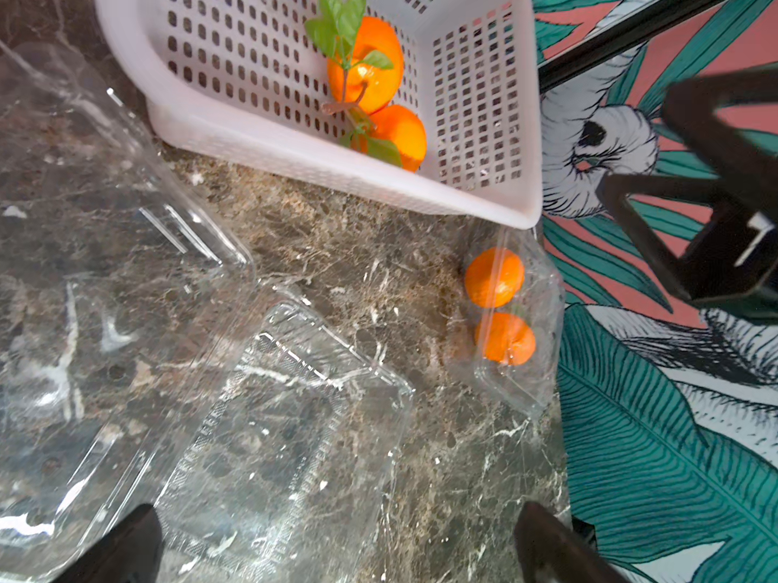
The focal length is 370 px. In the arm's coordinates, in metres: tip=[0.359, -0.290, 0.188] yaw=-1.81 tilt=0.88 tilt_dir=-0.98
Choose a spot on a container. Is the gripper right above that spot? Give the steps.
Container: at (71, 367)
Where the gripper would land: (162, 434)
Error right in the image ≈ -0.049 m
Error up in the image ≈ 0.038 m
Image right, in the arm's axes = (cos(yaw), sin(yaw)) = (cos(-1.81), sin(-1.81)) = (-0.237, -0.972)
Image up, in the arm's axes = (-sin(yaw), cos(yaw)) = (0.972, -0.237)
Move = error right × image right + error up × image up = -0.049 × (-0.237, -0.972) + 0.038 × (0.972, -0.237) = (0.049, 0.039) m
New position = tip + move = (0.359, -0.290) + (0.049, 0.039) = (0.408, -0.251) m
Length of the move = √(0.049² + 0.039²) = 0.063 m
Lined up (within 0.02 m)? 0.063 ≥ 0.02, so no
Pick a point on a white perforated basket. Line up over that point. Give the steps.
White perforated basket: at (223, 62)
Where the gripper would land: (162, 434)
Error right in the image ≈ 0.021 m
Error up in the image ≈ 0.238 m
Image right, in the arm's axes = (cos(yaw), sin(yaw)) = (cos(-1.81), sin(-1.81)) = (-0.237, -0.972)
Image up, in the arm's axes = (-sin(yaw), cos(yaw)) = (0.972, -0.237)
Move = error right × image right + error up × image up = 0.021 × (-0.237, -0.972) + 0.238 × (0.972, -0.237) = (0.226, -0.077) m
New position = tip + move = (0.359, -0.290) + (0.226, -0.077) = (0.585, -0.367) m
Length of the move = √(0.226² + (-0.077)²) = 0.239 m
Lined up to begin with (within 0.02 m)? 0.239 ≥ 0.02, so no
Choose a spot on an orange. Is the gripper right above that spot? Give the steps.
Orange: at (490, 294)
Where the gripper would land: (162, 434)
Error right in the image ≈ 0.297 m
Error up in the image ≈ 0.108 m
Image right, in the arm's axes = (cos(yaw), sin(yaw)) = (cos(-1.81), sin(-1.81)) = (-0.237, -0.972)
Image up, in the arm's axes = (-sin(yaw), cos(yaw)) = (0.972, -0.237)
Move = error right × image right + error up × image up = 0.297 × (-0.237, -0.972) + 0.108 × (0.972, -0.237) = (0.035, -0.314) m
New position = tip + move = (0.359, -0.290) + (0.035, -0.314) = (0.394, -0.604) m
Length of the move = √(0.035² + (-0.314)²) = 0.316 m
Lined up (within 0.02 m)? 0.316 ≥ 0.02, so no
